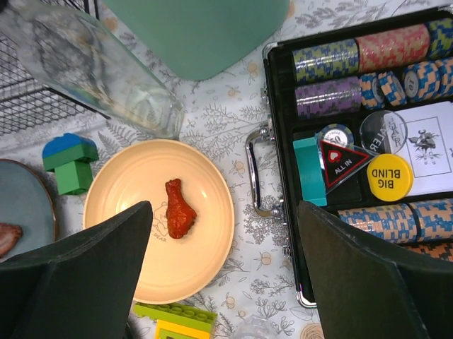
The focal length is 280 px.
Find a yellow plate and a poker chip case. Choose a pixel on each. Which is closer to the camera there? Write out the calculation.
Yellow plate: at (180, 266), depth ≈ 34.6 cm
Poker chip case: at (284, 127), depth ≈ 30.5 cm
Comparison: 30.5 < 34.6
Closer to the camera: poker chip case
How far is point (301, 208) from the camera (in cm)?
14.5
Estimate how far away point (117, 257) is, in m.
0.103
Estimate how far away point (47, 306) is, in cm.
6.4
